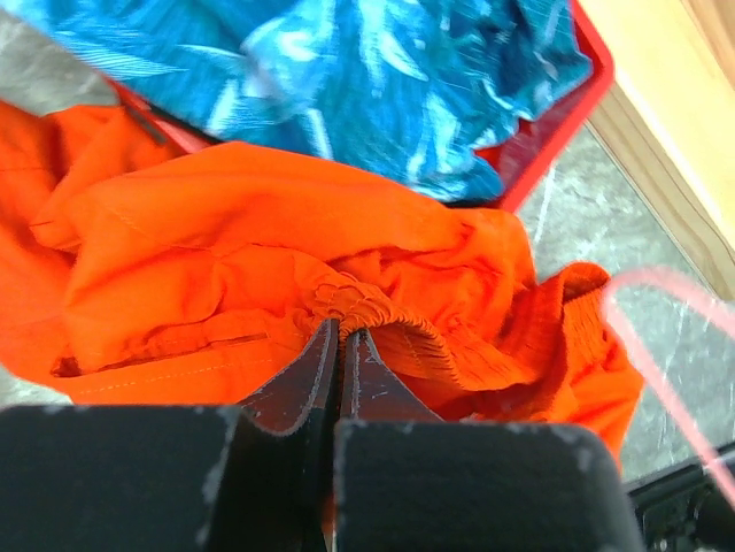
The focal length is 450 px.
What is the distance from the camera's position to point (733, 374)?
0.540 metres

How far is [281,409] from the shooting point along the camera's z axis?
7.7cm

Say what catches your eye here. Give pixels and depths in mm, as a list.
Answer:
- shorts (287, 230): 183 mm
- red tray (565, 121): 330 mm

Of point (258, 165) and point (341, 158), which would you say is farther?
point (341, 158)

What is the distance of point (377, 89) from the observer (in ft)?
0.714

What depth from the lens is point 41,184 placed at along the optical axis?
219mm

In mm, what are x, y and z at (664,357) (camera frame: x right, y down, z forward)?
(327, 86, 488)

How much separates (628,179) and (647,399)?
0.234 meters

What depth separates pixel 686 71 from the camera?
0.506 m

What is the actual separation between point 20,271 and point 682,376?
606 millimetres

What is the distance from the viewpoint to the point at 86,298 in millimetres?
176

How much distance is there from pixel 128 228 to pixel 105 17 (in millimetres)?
96

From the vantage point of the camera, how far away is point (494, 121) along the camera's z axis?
377 millimetres

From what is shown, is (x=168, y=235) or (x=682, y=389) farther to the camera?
(x=682, y=389)

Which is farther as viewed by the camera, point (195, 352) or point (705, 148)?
point (705, 148)

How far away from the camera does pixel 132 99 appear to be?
216 millimetres

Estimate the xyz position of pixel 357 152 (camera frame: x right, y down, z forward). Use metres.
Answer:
(-0.004, -0.063, 0.224)

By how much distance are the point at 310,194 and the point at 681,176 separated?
411 millimetres
